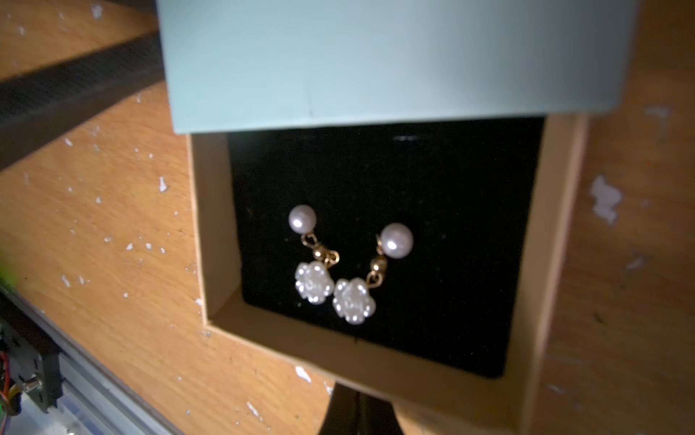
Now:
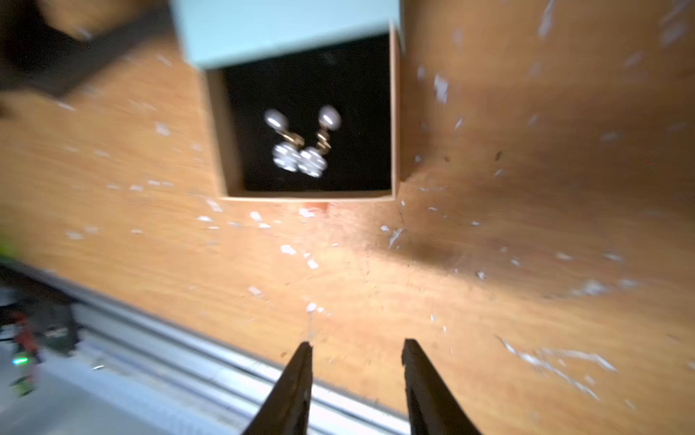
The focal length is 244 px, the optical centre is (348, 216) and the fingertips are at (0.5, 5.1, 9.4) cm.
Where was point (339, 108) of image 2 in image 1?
[416, 225]
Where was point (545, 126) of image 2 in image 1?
out of view
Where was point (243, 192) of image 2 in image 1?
[238, 306]
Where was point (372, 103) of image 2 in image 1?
[481, 225]
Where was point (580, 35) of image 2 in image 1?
out of view
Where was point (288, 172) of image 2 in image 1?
[312, 300]
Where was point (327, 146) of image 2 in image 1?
[383, 278]
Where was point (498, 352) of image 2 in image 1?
out of view
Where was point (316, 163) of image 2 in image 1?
[360, 305]
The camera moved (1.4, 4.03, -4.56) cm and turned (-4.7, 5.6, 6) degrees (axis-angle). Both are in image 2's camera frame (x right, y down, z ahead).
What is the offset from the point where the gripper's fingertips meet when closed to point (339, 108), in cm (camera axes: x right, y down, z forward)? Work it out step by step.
Same point in image 1: (416, 225)
Lens distortion: small, but non-square pixels can throw off triangulation
Depth ≈ 10.9 cm
Right of the camera ≈ -0.4 cm
Down from the camera ≈ -4.5 cm
Offset = (right, down, depth) - fingertips = (-0.4, -4.5, 10.9) - (0.5, 5.1, 9.4) = (-0.9, -9.6, 1.5) cm
Between the fingers? no
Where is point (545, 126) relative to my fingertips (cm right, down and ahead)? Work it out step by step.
Same point in image 1: out of view, so can't triangulate
Depth ≈ 10.8 cm
Right of the camera ≈ 8.8 cm
Down from the camera ≈ -3.7 cm
Offset = (right, down, depth) - fingertips = (8.8, -3.7, 10.8) - (0.5, 5.1, 9.4) = (8.3, -8.8, 1.4) cm
Between the fingers? no
